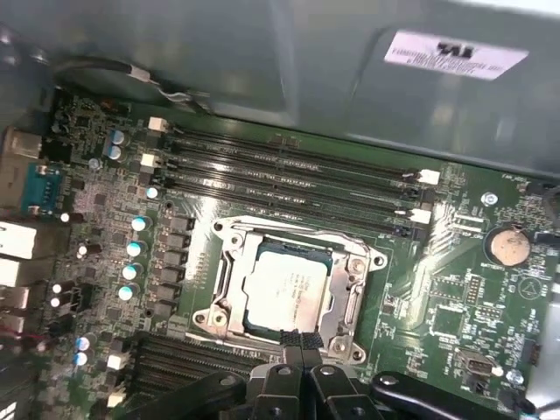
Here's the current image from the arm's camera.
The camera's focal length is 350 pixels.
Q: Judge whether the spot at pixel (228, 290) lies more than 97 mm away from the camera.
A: Yes
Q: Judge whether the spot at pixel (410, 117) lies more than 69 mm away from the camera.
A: Yes
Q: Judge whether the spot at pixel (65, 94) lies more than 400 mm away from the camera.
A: No
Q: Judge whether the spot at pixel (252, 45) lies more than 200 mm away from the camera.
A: No
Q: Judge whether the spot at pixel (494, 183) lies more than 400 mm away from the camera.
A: No
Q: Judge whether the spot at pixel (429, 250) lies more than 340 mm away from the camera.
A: No
